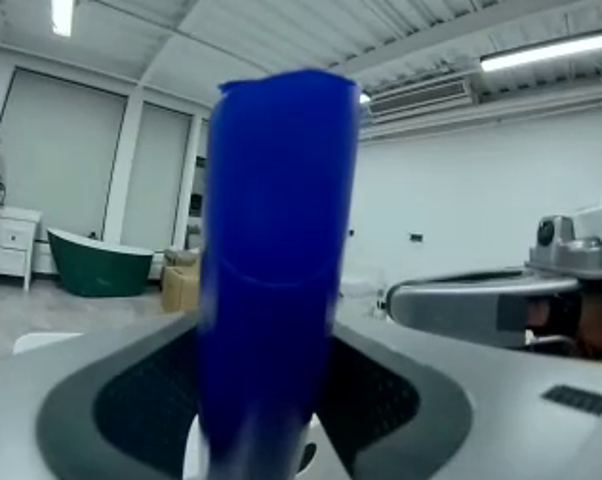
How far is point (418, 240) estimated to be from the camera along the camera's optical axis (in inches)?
154.37

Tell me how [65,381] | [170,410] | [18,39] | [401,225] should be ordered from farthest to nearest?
[401,225]
[18,39]
[170,410]
[65,381]

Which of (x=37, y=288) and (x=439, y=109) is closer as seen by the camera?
(x=37, y=288)

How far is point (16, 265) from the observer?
2.123 meters

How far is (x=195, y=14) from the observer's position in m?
1.746

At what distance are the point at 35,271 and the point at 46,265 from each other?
0.156 m

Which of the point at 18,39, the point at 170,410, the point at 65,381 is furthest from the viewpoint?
the point at 18,39

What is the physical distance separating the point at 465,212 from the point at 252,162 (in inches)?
157.04

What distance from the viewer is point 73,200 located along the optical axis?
2877 millimetres

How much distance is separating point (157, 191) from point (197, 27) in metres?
2.306

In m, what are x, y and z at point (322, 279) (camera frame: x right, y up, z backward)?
(0.006, -0.011, -0.084)

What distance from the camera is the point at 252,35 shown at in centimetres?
230.9

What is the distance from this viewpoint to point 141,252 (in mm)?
3098

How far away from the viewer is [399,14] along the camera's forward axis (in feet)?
6.350

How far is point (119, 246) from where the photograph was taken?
307.3 cm

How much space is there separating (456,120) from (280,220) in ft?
12.516

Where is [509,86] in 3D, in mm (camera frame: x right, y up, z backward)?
(2622, 1685, -2886)

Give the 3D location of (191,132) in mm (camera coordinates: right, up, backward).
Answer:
(-1592, 1557, -3789)

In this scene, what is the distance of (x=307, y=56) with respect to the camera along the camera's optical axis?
269.7cm

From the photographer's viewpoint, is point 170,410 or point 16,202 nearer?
point 170,410

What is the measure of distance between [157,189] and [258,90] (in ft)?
13.568

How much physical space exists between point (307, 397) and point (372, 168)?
4593mm

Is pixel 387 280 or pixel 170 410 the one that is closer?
pixel 170 410
